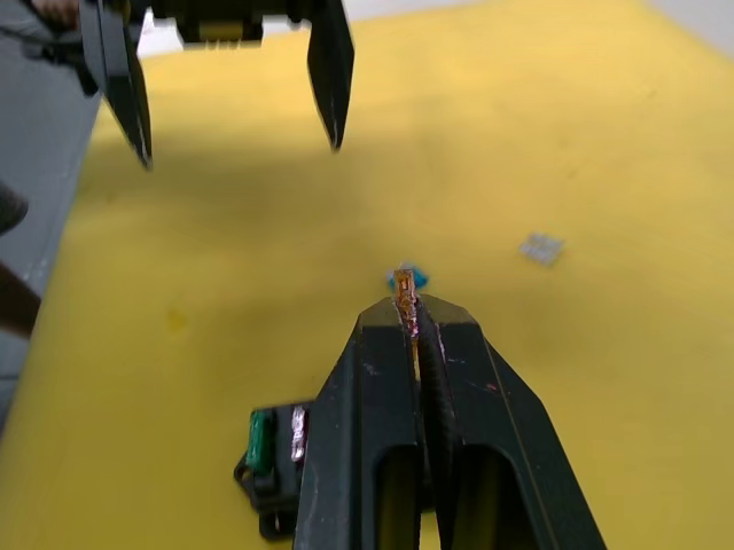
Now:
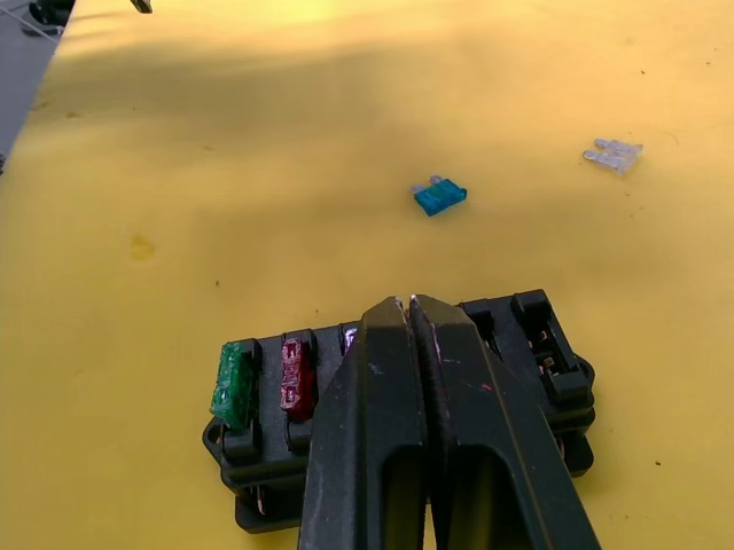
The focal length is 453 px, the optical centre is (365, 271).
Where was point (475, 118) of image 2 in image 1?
[437, 213]
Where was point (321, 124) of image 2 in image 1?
[315, 215]
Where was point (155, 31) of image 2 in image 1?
[179, 116]
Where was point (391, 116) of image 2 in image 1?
[371, 209]
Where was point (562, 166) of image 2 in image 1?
[502, 258]
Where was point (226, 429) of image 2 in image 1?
[255, 474]
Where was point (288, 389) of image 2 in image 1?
[296, 443]
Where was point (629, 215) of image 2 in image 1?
[548, 301]
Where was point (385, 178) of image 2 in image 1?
[365, 265]
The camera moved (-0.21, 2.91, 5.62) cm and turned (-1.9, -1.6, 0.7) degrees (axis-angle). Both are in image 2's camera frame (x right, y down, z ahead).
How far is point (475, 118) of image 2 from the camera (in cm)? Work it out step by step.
In image 1: (437, 213)
Lens distortion: small
Without the rotation = (437, 213) rotated by (1.9, 1.6, -0.7) degrees = (450, 196)
Parallax in y = 196 − 118 = 78 px
Pixels from centre = 196 − 271 = -75 px
Depth = (focal length × move down − pixels from centre × move ahead) ÷ parallax = (453 × 2.91 − (-75) × 5.62) ÷ 78 = (1318.23 − (-421.5)) ÷ 78 = 1739.73 ÷ 78 = 22.3 cm
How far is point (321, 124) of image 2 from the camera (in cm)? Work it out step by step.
In image 1: (315, 215)
Lens distortion: small
Without the rotation = (315, 215) rotated by (1.9, 1.6, -0.7) degrees = (327, 200)
Parallax in y = 200 − 124 = 76 px
Pixels from centre = 200 − 271 = -71 px
Depth = (focal length × move down − pixels from centre × move ahead) ÷ parallax = (453 × 2.91 − (-71) × 5.62) ÷ 76 = (1318.23 − (-399.02)) ÷ 76 = 1717.25 ÷ 76 = 22.6 cm
